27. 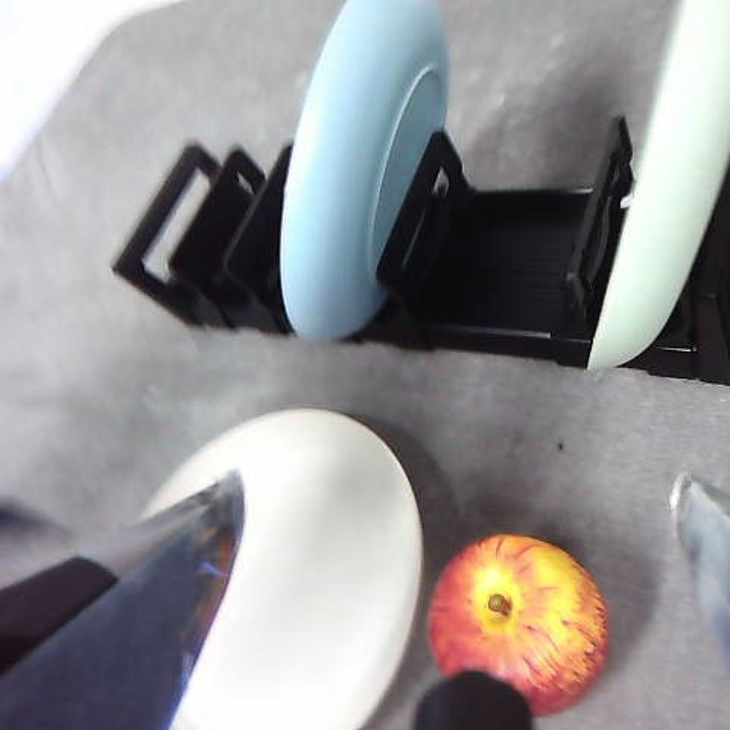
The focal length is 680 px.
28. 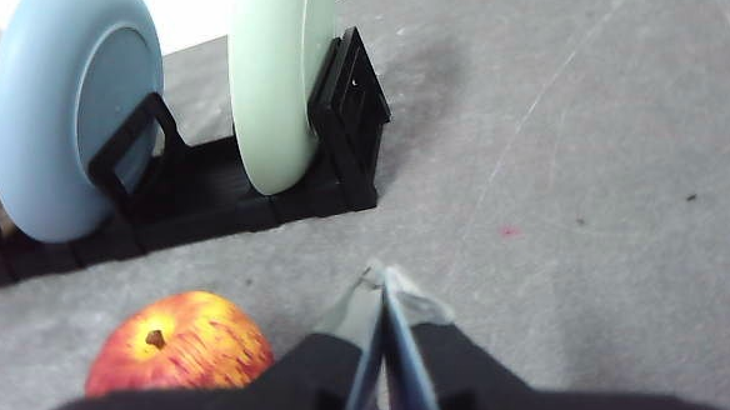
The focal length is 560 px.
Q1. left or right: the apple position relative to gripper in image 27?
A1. right

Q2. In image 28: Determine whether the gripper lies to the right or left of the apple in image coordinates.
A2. right

